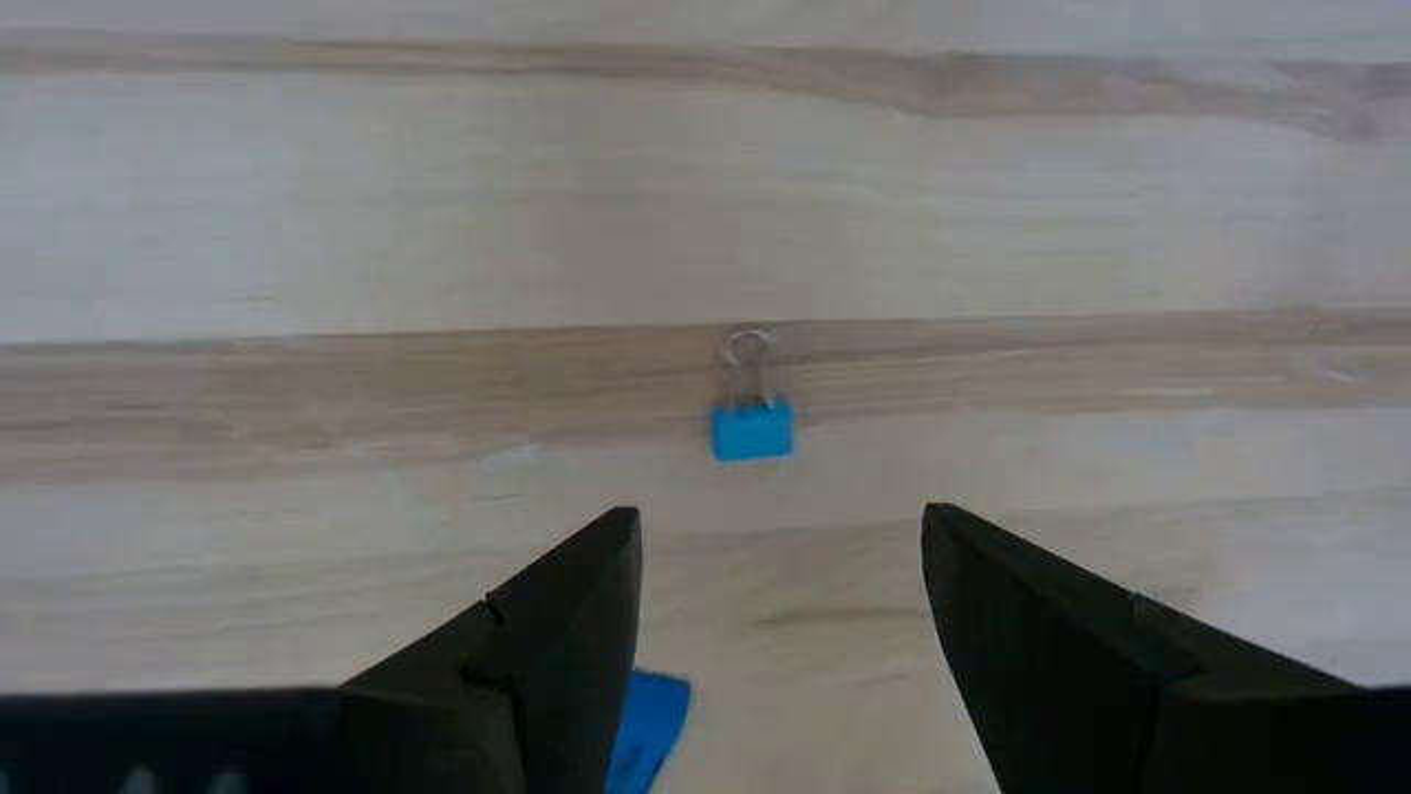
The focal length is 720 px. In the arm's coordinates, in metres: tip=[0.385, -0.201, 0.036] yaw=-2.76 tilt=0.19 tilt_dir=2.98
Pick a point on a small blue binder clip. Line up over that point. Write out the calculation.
Small blue binder clip: pixel (752, 426)
Where the gripper would land: (735, 428)
Error right in the picture ≈ 0.004 m
Error up in the picture ≈ 0.001 m
Picture right, in the arm's axes = (cos(yaw), sin(yaw)) = (cos(-2.76), sin(-2.76)) = (-0.928, -0.372)
Picture up, in the arm's axes = (-sin(yaw), cos(yaw)) = (0.372, -0.928)
Move = error right * picture right + error up * picture up = 0.004 * (-0.928, -0.372) + 0.001 * (0.372, -0.928) = (-0.003, -0.002) m
Target = tip + move = (0.385, -0.201) + (-0.003, -0.002) = (0.382, -0.203) m
Length of the move = sqrt((-0.003)^2 + (-0.002)^2) = 0.004 m
Lined up already (within 0.02 m)? 0.004 < 0.02, so yes
